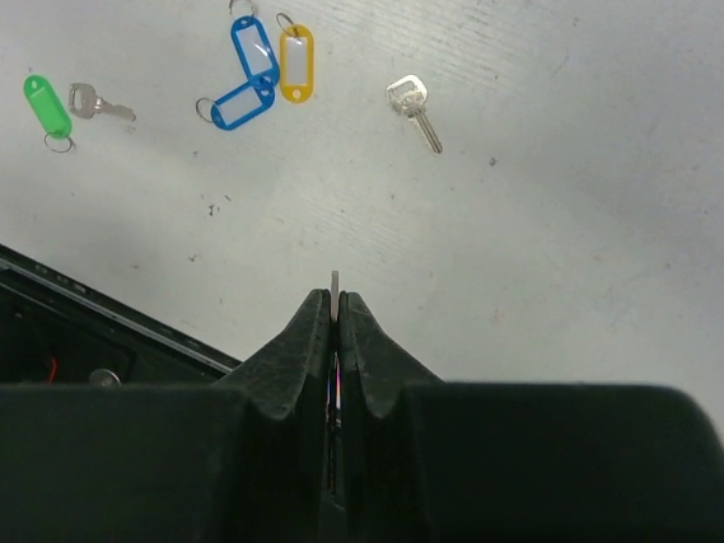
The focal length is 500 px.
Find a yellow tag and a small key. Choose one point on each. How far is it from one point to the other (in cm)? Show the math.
Yellow tag: at (297, 47), depth ≈ 32.5 cm
Small key: at (406, 94), depth ≈ 32.1 cm
Difference across the image ≈ 7.7 cm
Depth difference = 32.5 − 32.1 = 0.4 cm
Distance = √(difference across the image² + depth difference²) = √(7.7² + 0.4²) = 7.7 cm
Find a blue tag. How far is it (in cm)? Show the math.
Pixel: (257, 56)
Edge pixels: (242, 18), (267, 83)
Size in the image = √((267 − 242)² + (83 − 18)²) = 70 px
Real size ≈ 4.4 cm
Depth = focal length × real size ÷ size in the image = 500 × 4.4 ÷ 70 = 31.4 cm
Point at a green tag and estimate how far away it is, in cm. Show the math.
Pixel: (47, 107)
Edge pixels: (29, 75), (65, 138)
Size in the image = √((65 − 29)² + (138 − 75)²) = 73 px
Real size ≈ 5.1 cm
Depth = focal length × real size ÷ size in the image = 500 × 5.1 ÷ 73 = 34.9 cm
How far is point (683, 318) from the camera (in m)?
0.328
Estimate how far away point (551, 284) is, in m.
0.338
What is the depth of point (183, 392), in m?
0.033
